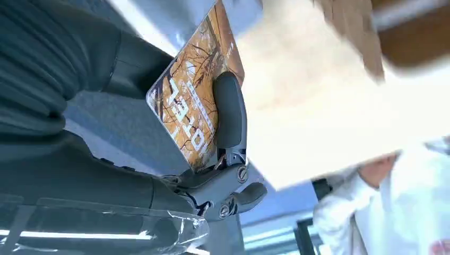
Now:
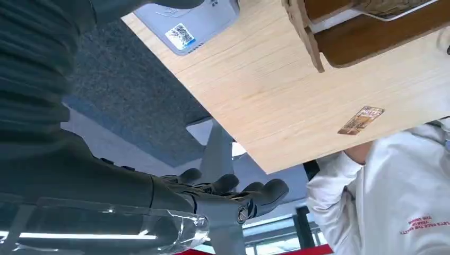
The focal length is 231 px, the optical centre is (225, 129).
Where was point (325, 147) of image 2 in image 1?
[341, 164]
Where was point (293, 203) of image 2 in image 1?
[294, 216]
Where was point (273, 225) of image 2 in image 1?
[274, 238]
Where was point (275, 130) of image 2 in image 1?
[289, 145]
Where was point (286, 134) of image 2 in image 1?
[301, 149]
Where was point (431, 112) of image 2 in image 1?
out of view
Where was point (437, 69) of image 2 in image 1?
out of view
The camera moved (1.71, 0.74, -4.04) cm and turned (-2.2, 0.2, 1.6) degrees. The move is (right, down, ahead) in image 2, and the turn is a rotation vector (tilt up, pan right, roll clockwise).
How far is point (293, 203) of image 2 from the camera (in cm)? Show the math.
Same point in image 1: (294, 216)
Lens distortion: small
Without the rotation = (294, 216) rotated by (2.2, -0.2, -1.6) degrees = (294, 204)
Disparity in x = 294 − 293 = 1 px, too small to triangulate
Estimated depth ≈ 318.1 cm
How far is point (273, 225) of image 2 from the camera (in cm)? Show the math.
Same point in image 1: (274, 238)
Lens distortion: small
Without the rotation = (274, 238) rotated by (2.2, -0.2, -1.6) degrees = (275, 226)
Disparity in x = 275 − 273 = 2 px, too small to triangulate
Estimated depth ≈ 344.1 cm
